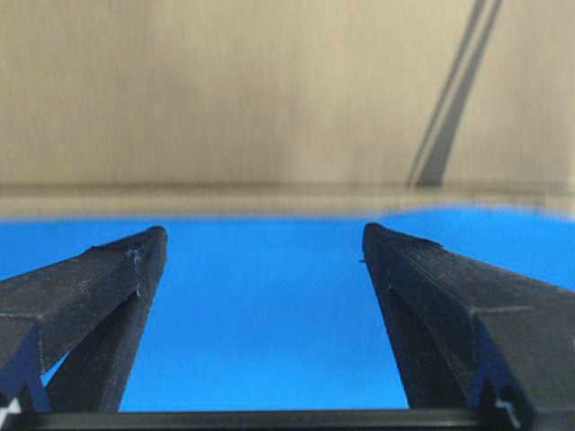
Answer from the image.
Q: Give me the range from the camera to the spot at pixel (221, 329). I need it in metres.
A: Around 0.190 metres
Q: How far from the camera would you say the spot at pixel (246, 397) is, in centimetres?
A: Around 19.5 centimetres
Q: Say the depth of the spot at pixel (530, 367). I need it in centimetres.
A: Around 7.4 centimetres
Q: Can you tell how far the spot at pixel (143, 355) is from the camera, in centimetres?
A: Around 19.3 centimetres
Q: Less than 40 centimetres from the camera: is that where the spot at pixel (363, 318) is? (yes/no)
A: Yes
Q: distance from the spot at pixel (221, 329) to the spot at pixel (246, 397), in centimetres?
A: Around 2.6 centimetres
